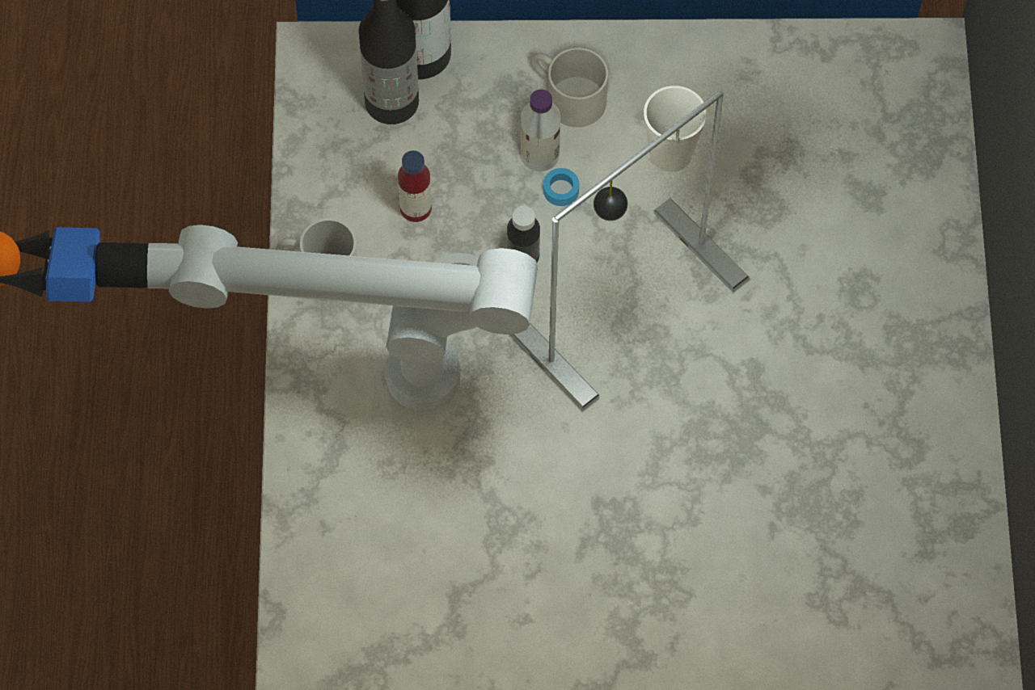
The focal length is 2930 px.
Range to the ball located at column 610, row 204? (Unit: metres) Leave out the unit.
3.61
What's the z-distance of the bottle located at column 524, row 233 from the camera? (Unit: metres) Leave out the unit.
3.89
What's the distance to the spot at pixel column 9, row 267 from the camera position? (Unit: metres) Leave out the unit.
3.72
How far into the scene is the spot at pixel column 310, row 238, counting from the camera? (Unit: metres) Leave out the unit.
3.92
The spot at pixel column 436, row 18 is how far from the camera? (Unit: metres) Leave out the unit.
3.97
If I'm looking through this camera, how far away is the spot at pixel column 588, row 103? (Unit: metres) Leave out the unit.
4.01
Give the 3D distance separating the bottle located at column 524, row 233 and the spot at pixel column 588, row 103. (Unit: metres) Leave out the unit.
0.24
